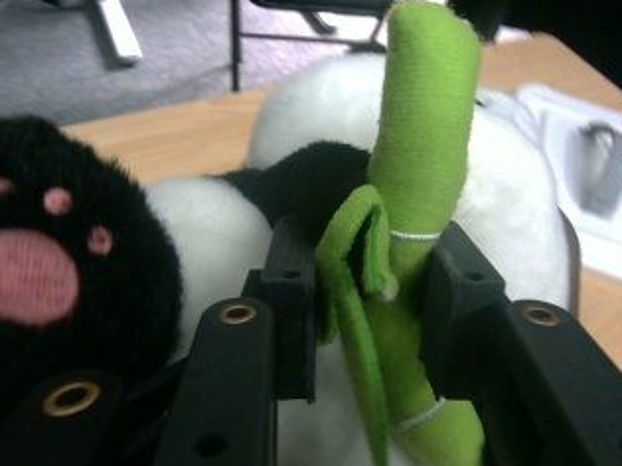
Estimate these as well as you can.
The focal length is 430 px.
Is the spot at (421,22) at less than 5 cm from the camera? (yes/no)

No

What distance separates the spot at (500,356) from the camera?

The spot at (500,356) sits about 6.8 cm away.

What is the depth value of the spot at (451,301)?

7.3 cm or so.

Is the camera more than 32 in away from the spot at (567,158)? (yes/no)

No

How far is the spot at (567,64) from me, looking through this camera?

Somewhere near 53.9 cm.

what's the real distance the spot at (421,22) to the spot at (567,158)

Best guess: 43.8 cm.

